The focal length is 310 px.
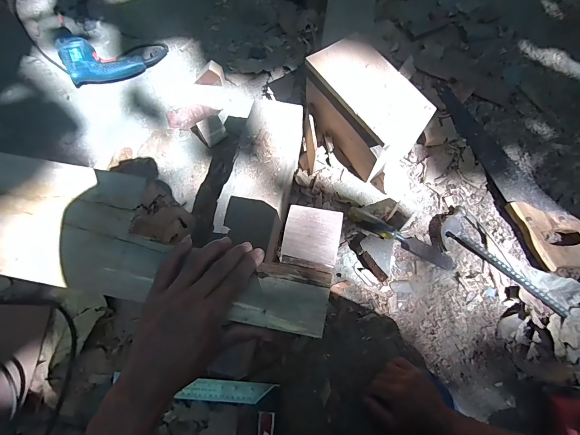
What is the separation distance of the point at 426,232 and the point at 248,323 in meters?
0.487

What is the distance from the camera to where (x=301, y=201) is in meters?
0.675

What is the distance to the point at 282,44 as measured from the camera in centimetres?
83.9

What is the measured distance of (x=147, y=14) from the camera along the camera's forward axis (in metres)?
0.886

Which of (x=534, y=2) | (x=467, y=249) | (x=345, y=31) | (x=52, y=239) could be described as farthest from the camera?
(x=534, y=2)

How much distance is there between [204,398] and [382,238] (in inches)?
17.95

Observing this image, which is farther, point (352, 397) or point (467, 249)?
point (467, 249)

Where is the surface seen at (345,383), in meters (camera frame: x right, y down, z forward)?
(0.103, 0.305, 0.563)

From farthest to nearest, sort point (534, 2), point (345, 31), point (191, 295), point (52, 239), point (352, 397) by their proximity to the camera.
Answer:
1. point (534, 2)
2. point (345, 31)
3. point (352, 397)
4. point (52, 239)
5. point (191, 295)

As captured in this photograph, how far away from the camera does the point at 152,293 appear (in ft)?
1.018

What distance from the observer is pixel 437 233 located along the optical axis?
0.645 meters

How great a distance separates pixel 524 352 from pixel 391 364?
257 millimetres

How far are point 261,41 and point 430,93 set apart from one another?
477mm

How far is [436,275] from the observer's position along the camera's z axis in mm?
624

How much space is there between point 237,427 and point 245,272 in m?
0.392

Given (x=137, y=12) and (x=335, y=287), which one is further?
(x=137, y=12)

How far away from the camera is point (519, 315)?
567mm

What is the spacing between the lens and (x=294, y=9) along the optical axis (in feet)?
2.838

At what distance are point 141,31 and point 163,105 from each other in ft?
0.856

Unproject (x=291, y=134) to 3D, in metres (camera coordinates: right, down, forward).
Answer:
(0.004, -0.169, 0.621)

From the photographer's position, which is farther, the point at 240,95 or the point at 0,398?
the point at 240,95

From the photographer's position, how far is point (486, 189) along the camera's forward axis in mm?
676

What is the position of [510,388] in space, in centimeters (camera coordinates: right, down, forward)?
(40.0, 30.9, 54.2)
